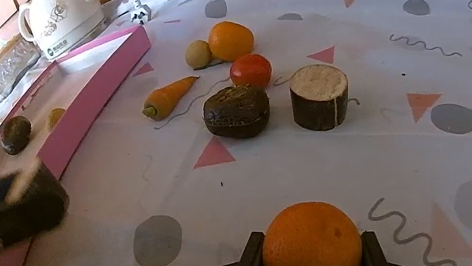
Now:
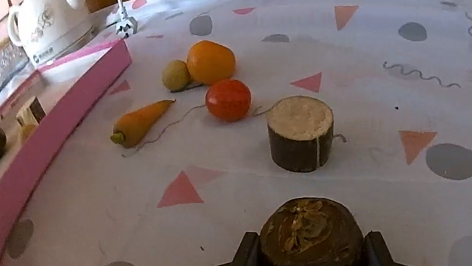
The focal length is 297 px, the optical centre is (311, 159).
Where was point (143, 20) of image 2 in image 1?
[156, 7]
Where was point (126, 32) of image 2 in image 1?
[141, 19]
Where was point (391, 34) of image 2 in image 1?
[396, 9]
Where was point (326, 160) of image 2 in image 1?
[343, 119]
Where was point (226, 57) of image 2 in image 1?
[245, 35]
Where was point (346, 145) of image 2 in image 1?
[359, 106]
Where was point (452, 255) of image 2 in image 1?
[457, 196]
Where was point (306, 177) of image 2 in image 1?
[326, 134]
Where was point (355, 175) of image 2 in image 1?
[369, 131]
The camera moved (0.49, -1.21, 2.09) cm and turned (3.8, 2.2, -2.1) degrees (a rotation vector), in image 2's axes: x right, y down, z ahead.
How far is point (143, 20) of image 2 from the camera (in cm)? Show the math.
In image 1: (156, 7)
Lens distortion: too large to triangulate
Depth: about 39.4 cm
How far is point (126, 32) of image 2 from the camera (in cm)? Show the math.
In image 1: (141, 19)
Lens distortion: too large to triangulate
Depth: about 34.3 cm
